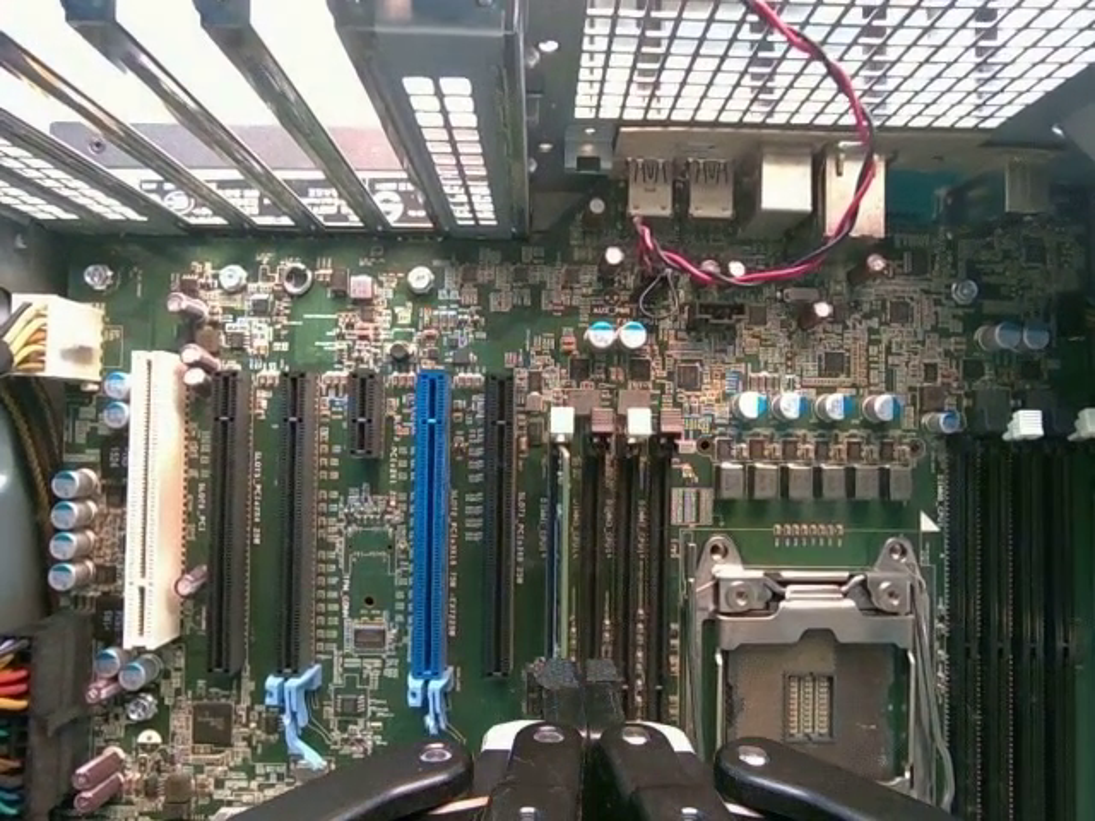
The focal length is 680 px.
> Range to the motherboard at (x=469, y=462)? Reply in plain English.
The distance from the camera to the motherboard at (x=469, y=462) is 8.2 in.
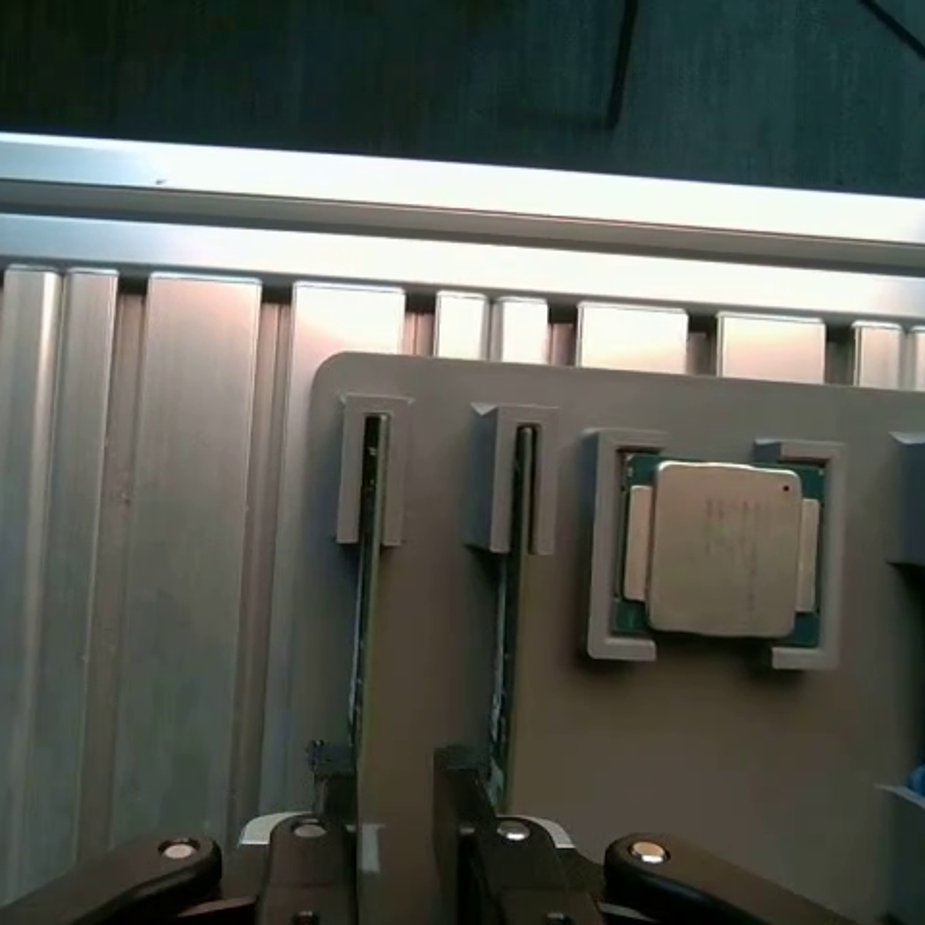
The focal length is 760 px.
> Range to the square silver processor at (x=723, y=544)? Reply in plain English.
The distance from the camera to the square silver processor at (x=723, y=544) is 7.4 in.
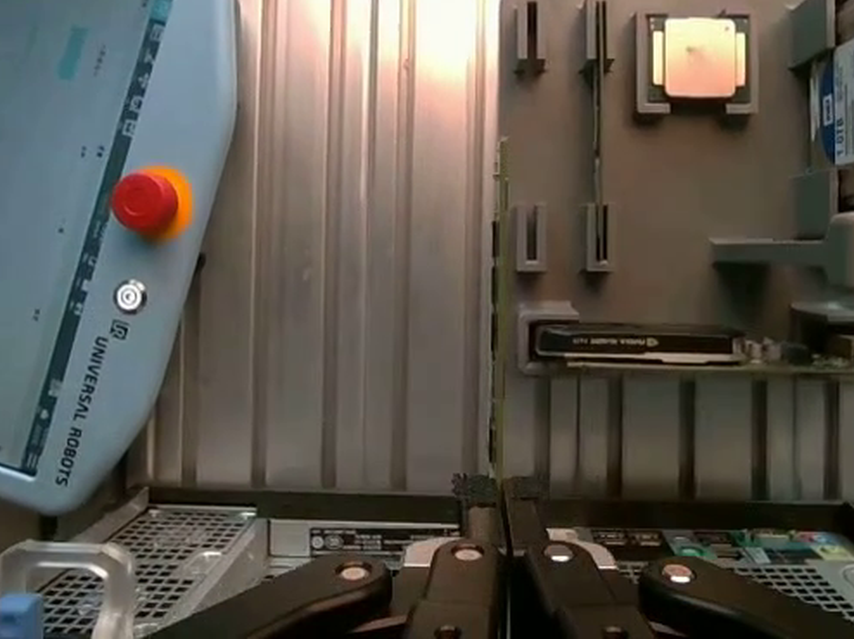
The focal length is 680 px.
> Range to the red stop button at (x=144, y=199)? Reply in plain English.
The distance from the camera to the red stop button at (x=144, y=199) is 12.9 in.
